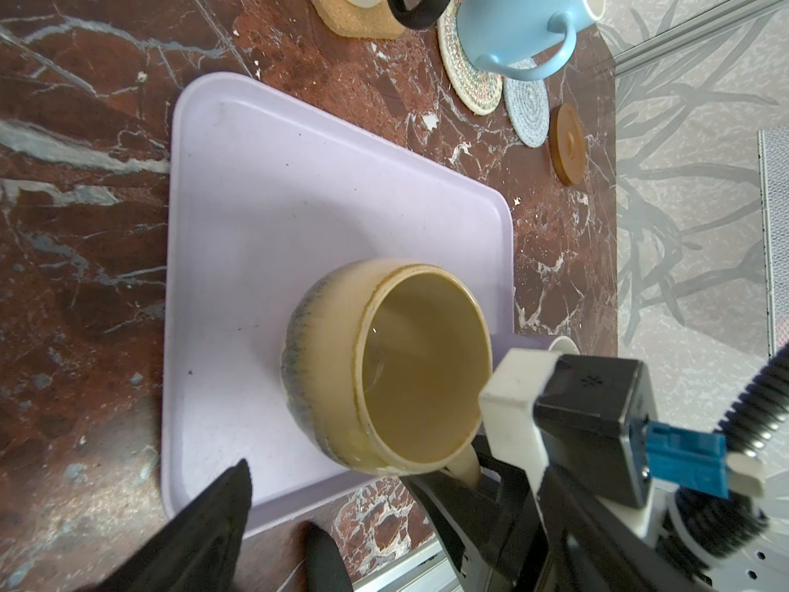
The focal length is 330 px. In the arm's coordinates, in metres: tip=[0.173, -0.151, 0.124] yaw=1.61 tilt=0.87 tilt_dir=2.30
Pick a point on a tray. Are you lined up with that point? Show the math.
Tray: pixel (255, 205)
Where the gripper would land if lowered vertically: (243, 404)
Gap right in the picture ≈ 0.005 m
Gap up in the picture ≈ 0.102 m
Picture right, in the arm's axes = (cos(yaw), sin(yaw)) = (cos(1.61), sin(1.61)) = (-0.039, 0.999)
Picture up, in the arm's axes = (-sin(yaw), cos(yaw)) = (-0.999, -0.039)
Move = gap right × picture right + gap up × picture up = 0.005 × (-0.039, 0.999) + 0.102 × (-0.999, -0.039) = (-0.102, 0.001) m
Goal = tip + move = (0.173, -0.151) + (-0.102, 0.001) = (0.071, -0.150) m
Length of the move = √((-0.102)² + 0.001²) = 0.102 m
Lined up (within 0.02 m)? 0.102 ≥ 0.02, so no
